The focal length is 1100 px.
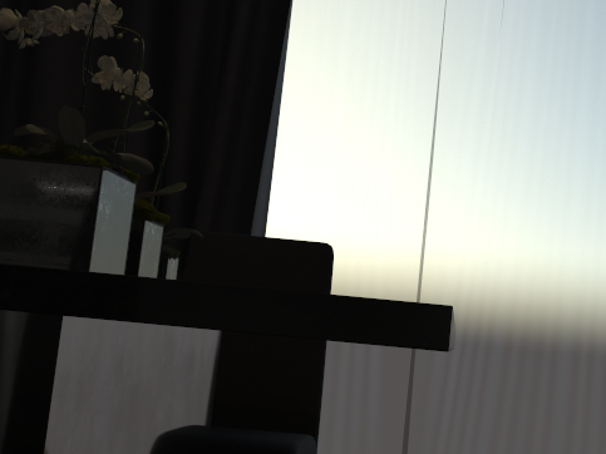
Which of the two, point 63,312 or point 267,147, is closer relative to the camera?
point 63,312

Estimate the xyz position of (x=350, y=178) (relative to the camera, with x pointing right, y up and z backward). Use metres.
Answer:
(0.20, 0.20, -4.51)

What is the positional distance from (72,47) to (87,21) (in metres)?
2.74

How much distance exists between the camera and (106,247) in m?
1.49

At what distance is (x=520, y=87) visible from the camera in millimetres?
4576

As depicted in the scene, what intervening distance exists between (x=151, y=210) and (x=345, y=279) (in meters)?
2.79

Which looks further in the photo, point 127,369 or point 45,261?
point 127,369

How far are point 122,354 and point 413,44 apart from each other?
3.17 meters

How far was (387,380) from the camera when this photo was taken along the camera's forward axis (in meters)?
4.45

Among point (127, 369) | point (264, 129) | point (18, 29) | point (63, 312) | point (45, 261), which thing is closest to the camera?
point (63, 312)

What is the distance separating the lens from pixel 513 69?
14.9 feet

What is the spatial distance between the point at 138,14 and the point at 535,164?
1.68 meters

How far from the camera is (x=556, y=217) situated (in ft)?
14.7

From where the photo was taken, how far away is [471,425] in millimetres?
4416

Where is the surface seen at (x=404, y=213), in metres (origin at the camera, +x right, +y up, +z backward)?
(0.41, 0.05, -4.49)

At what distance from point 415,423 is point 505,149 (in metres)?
1.17

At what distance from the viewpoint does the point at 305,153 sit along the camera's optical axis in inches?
180

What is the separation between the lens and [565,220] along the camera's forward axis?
4.51m

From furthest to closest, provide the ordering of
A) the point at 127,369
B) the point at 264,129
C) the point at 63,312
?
the point at 264,129, the point at 127,369, the point at 63,312

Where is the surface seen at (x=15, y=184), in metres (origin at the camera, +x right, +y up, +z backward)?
(-0.36, 0.05, -1.46)

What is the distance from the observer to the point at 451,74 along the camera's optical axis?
4544mm

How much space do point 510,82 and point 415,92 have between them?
0.39m
